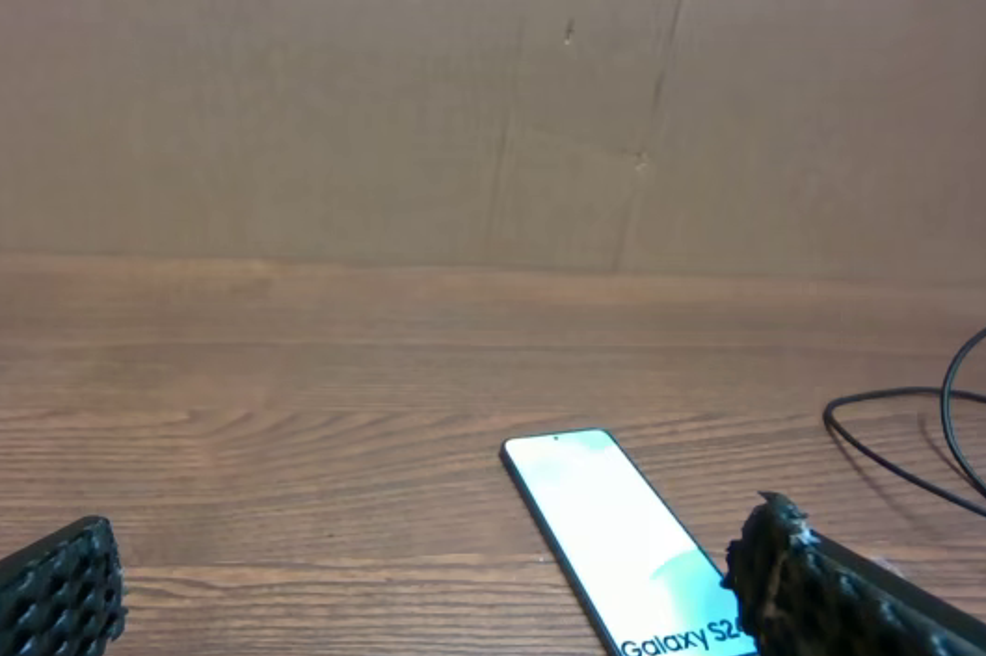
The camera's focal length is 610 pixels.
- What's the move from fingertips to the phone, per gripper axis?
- Right by 4.5 inches, down by 6.4 inches, forward by 5.6 inches.
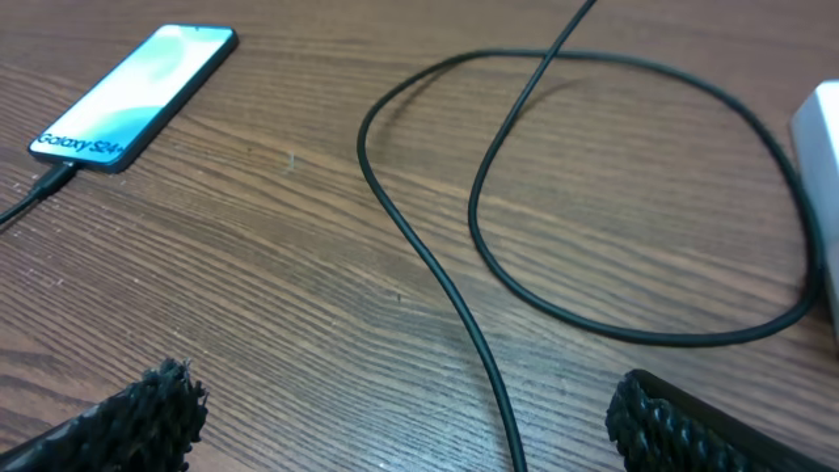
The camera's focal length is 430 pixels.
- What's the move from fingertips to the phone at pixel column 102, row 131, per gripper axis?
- Left by 8.4 inches, up by 0.6 inches, forward by 8.5 inches.
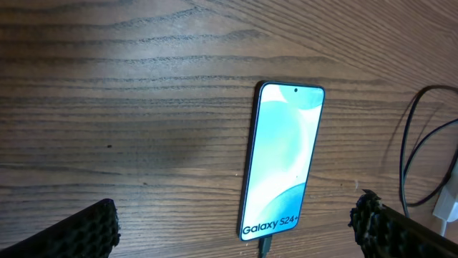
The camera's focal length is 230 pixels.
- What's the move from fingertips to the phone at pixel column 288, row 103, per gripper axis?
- Right by 2.1 inches, up by 0.1 inches, forward by 4.9 inches.
